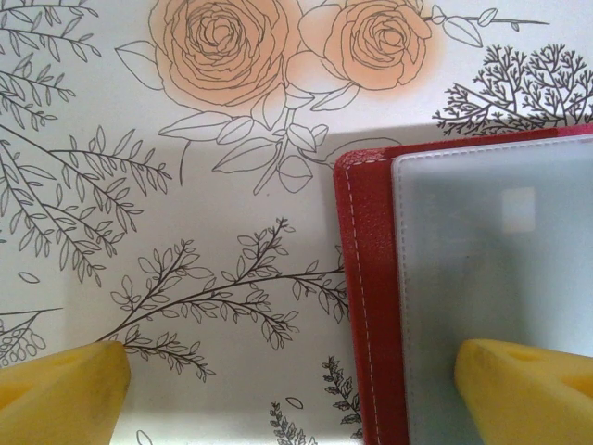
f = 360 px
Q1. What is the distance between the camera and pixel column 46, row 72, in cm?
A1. roughly 9.5cm

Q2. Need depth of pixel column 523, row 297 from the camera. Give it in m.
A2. roughly 0.092m

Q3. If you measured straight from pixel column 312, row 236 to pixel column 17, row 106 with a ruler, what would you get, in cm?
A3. roughly 8.7cm

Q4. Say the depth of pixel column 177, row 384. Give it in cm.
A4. roughly 9.9cm

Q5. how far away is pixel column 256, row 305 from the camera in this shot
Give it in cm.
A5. roughly 9.8cm

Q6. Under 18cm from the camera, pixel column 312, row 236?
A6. yes

